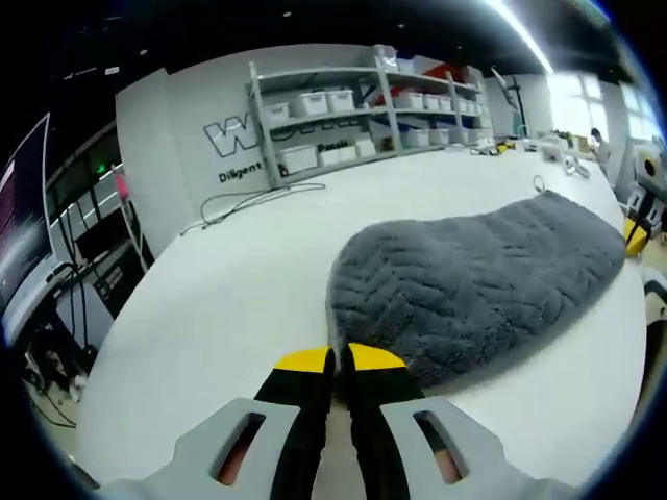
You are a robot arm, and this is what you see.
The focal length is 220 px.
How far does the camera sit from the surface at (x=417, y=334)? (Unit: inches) Depth: 4.5 in.
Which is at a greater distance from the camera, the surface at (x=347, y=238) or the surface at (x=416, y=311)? The surface at (x=347, y=238), I'd say.
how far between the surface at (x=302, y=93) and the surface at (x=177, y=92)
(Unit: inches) 62.7 in
